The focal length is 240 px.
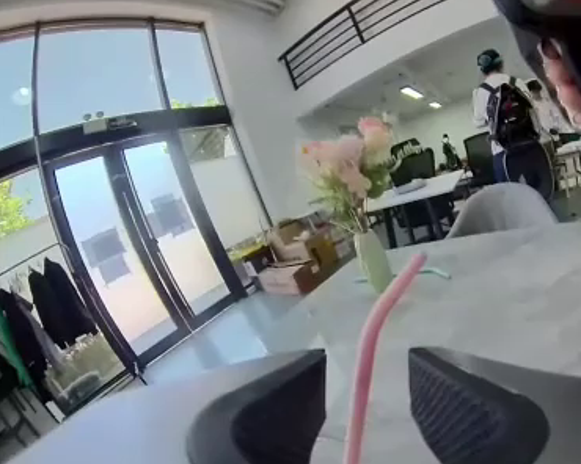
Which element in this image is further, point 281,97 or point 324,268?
point 281,97

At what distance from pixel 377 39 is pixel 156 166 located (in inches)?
141.46

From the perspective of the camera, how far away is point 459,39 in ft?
7.722

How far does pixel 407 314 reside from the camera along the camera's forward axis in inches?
16.41

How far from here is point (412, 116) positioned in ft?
17.830

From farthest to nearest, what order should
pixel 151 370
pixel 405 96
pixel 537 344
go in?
1. pixel 405 96
2. pixel 151 370
3. pixel 537 344

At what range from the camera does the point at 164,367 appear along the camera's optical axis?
2.171 metres

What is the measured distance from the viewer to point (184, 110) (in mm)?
3084

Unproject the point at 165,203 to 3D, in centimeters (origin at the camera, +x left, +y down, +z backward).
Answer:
(155.9, -36.2, -290.7)

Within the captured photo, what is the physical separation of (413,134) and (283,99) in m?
3.821

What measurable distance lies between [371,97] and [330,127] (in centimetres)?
106.1

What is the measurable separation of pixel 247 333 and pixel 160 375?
3.206ft

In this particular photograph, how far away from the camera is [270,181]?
11.867 feet

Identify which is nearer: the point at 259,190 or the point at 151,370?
the point at 151,370

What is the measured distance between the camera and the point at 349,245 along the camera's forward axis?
3.100 metres

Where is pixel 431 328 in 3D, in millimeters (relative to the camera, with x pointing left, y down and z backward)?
(-239, 171, -343)

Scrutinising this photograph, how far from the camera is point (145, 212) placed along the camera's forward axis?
9.026 feet

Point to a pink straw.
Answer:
[363,375]
